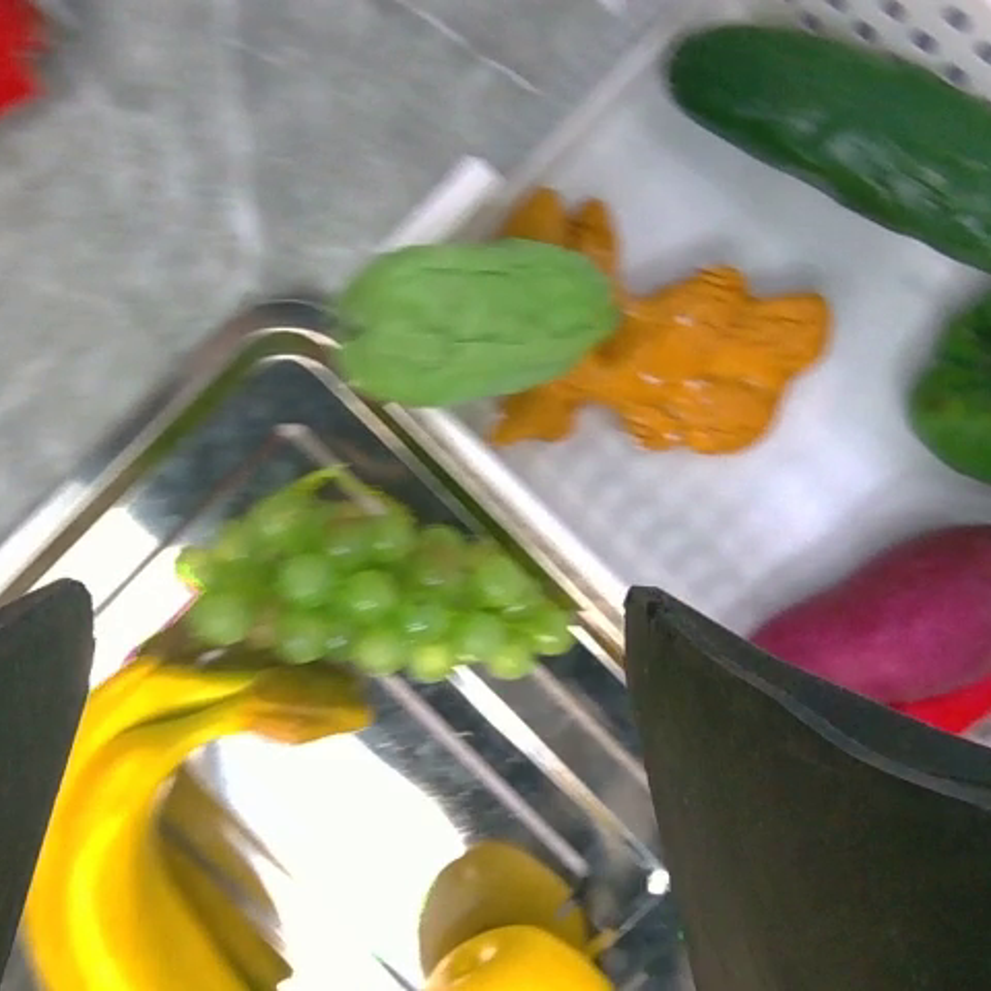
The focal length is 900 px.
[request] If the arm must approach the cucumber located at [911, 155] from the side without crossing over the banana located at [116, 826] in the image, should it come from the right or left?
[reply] right
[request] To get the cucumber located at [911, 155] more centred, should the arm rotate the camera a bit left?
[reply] no
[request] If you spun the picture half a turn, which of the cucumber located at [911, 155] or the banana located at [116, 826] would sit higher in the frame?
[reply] the banana
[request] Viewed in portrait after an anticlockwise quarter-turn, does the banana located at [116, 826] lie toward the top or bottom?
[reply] bottom
